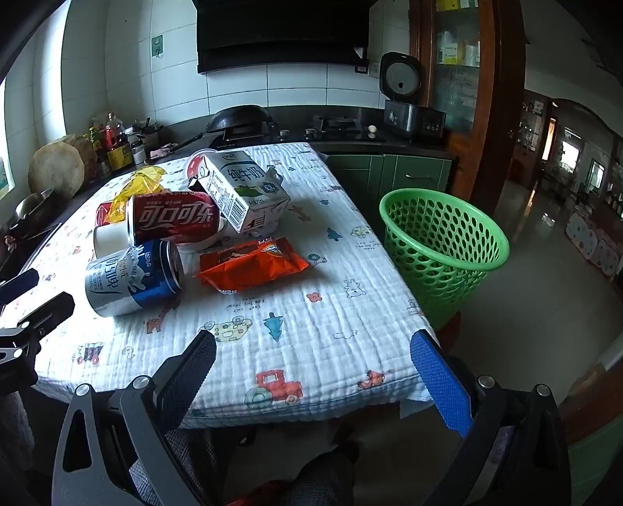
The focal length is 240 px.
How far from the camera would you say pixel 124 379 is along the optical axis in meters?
0.154

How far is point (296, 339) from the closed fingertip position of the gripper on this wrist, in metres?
0.079

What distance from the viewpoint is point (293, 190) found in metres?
0.434

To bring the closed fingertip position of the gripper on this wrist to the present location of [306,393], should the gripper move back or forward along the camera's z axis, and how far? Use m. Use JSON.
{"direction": "forward", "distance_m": 0.036}

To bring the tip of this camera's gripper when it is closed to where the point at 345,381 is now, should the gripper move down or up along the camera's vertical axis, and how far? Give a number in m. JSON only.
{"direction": "down", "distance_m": 0.054}

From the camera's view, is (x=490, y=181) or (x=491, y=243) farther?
(x=490, y=181)

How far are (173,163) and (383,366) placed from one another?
2.722 ft

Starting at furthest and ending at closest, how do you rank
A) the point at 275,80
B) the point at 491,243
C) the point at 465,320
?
1. the point at 465,320
2. the point at 275,80
3. the point at 491,243

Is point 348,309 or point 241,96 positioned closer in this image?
point 348,309

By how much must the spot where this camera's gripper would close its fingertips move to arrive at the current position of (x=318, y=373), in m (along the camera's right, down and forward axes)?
(0.005, 0.049, 0.047)

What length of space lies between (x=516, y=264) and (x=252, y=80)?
2.338m

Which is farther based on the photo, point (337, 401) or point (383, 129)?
point (383, 129)

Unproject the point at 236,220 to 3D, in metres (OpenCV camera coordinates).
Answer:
(-0.082, -0.049, 0.255)

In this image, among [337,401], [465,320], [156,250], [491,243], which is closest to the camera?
[337,401]

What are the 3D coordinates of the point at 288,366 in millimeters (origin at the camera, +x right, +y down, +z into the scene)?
(-18, 82, 181)

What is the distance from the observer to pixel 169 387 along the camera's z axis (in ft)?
0.213

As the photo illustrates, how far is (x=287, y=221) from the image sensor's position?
348mm

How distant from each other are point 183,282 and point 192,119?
125.7 centimetres

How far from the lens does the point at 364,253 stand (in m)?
0.291

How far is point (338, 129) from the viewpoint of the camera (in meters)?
1.000

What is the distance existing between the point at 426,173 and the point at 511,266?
51.03 inches

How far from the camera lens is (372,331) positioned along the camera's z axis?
8.08 inches

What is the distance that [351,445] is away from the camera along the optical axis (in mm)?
667

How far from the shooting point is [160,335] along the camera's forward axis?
0.196 m

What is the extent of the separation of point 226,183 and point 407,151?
0.909 meters

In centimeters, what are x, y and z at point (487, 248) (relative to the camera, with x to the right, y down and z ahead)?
(37.8, -3.6, 41.1)

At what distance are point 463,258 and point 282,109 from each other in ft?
3.858
